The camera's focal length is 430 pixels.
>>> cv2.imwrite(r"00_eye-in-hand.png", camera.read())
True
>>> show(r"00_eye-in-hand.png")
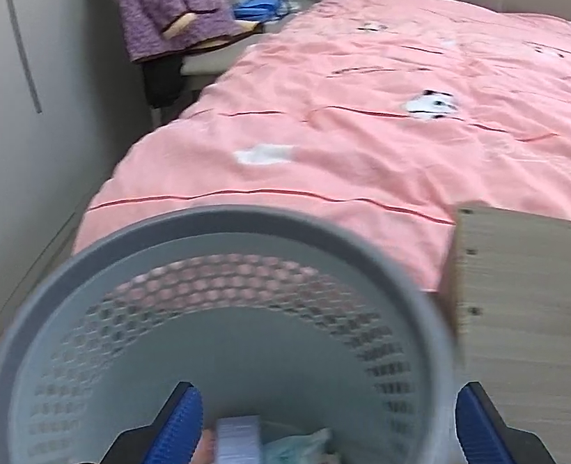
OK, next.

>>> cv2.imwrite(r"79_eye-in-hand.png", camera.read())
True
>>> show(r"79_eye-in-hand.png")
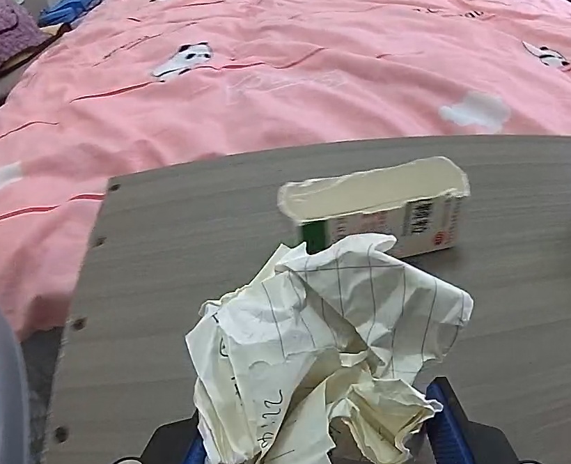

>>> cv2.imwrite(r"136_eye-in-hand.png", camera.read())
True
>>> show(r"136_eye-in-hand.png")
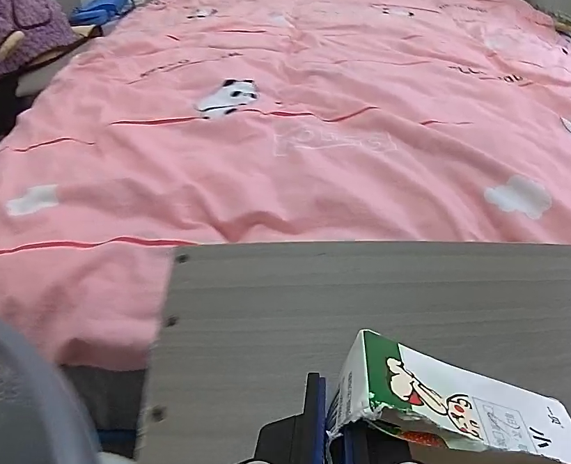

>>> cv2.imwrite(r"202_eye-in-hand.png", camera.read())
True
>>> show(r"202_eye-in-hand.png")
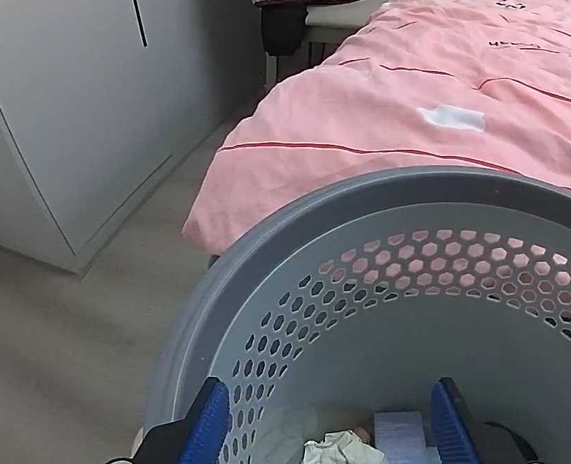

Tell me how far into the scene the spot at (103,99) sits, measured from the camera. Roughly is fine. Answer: 1084 mm
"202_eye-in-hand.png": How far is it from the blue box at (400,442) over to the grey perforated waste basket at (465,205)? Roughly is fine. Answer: 210 mm
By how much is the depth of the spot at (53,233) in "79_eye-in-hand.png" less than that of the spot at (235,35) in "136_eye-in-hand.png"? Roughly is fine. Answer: 509 mm
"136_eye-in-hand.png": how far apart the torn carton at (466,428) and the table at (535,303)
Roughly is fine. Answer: 190 mm
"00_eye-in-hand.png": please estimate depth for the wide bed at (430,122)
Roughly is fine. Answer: 605 mm
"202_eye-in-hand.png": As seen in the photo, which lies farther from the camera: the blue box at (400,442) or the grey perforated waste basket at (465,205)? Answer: the blue box
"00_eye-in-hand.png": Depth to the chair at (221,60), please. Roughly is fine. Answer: 1318 mm
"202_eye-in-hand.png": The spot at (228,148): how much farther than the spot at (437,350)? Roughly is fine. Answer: 264 mm
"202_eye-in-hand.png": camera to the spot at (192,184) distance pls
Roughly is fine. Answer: 1394 mm
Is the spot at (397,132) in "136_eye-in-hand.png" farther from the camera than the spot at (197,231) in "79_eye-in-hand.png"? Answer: yes
